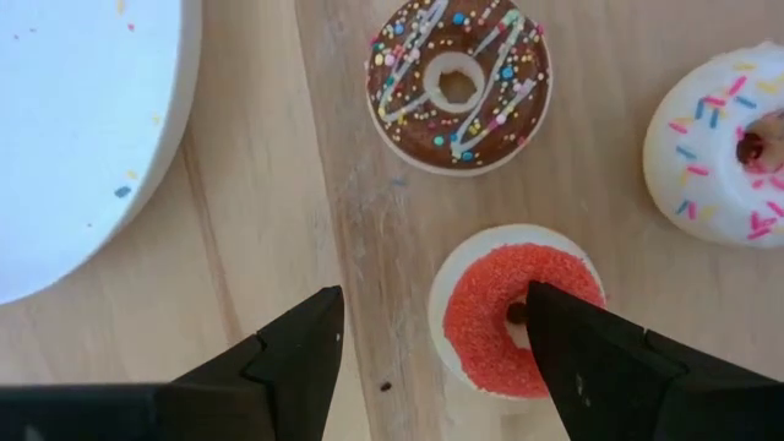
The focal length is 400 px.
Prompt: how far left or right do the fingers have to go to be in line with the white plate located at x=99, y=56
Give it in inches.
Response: left: 4.3

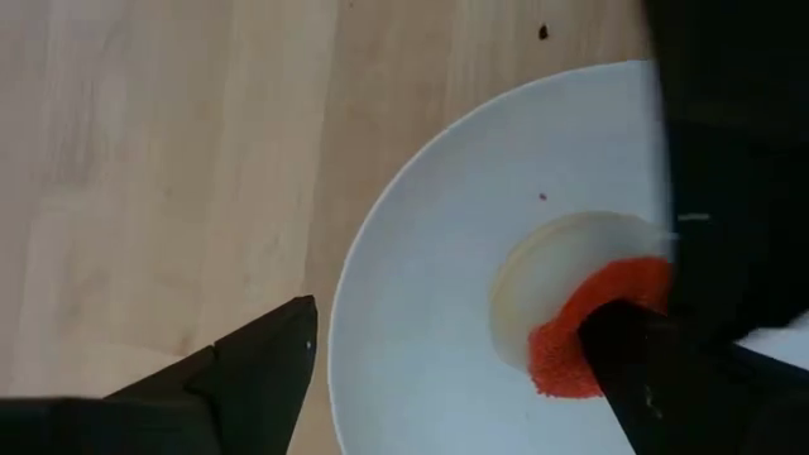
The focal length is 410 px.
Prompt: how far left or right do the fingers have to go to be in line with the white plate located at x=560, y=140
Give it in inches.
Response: right: 1.7

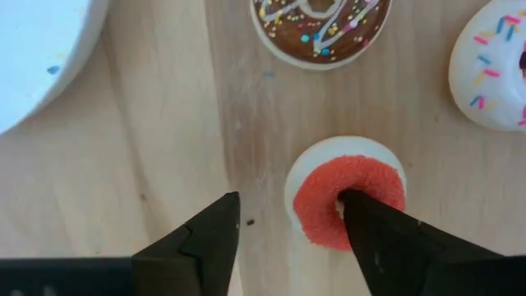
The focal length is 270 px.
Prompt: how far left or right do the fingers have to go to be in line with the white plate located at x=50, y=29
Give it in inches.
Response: left: 4.1

